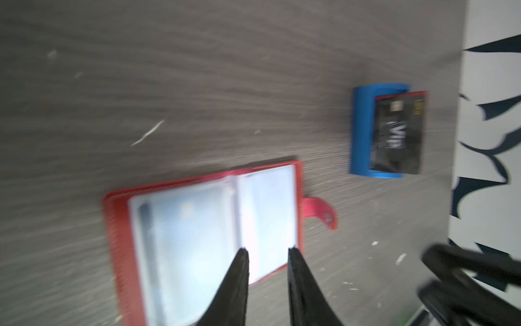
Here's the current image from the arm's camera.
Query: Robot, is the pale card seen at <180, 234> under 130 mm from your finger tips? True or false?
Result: true
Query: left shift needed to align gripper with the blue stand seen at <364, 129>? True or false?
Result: false
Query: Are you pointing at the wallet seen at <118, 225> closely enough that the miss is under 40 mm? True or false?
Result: false
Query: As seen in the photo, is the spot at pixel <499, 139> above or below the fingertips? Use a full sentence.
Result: The spot at pixel <499, 139> appears above the fingertips in the photo.
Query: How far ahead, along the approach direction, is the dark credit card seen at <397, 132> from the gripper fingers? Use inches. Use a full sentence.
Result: Counting only the direction the gripper points, the dark credit card seen at <397, 132> is ahead of the jaw tips by 5.3 in.
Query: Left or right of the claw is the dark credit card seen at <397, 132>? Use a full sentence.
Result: To bring the tool in line with the dark credit card seen at <397, 132>, nudge it right.
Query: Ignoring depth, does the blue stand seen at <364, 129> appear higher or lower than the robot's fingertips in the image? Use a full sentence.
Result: The blue stand seen at <364, 129> is higher in the image.
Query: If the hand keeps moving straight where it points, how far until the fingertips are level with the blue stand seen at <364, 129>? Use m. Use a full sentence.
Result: In the pointing direction, the distance still to close between the jaws and the blue stand seen at <364, 129> is 0.147 m.
